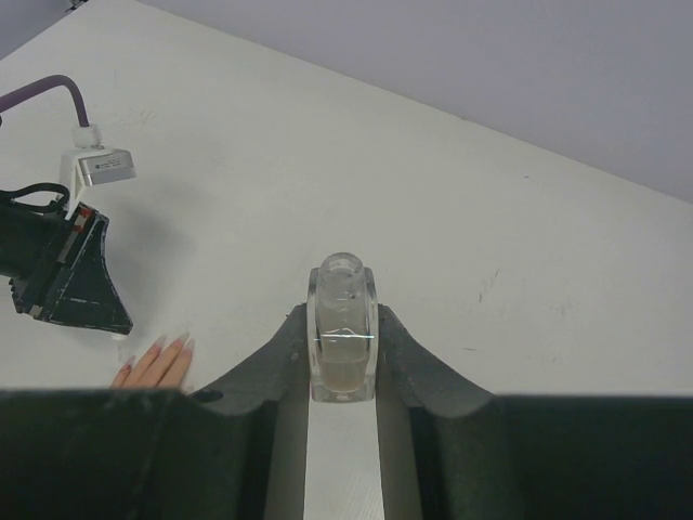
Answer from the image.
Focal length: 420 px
The camera is separated from the spot at pixel 178,241 by 0.52 m.
The camera is separated from the spot at pixel 275,264 by 0.51 m.
The camera is separated from the spot at pixel 310,387 by 0.12 m.
The camera is separated from the spot at pixel 508,281 by 0.52 m.
The camera is separated from the spot at pixel 256,362 by 0.09 m.
The camera is separated from the spot at pixel 316,463 by 0.40 m.
From the spot at pixel 508,281 to the spot at pixel 316,463 it is 0.31 m.
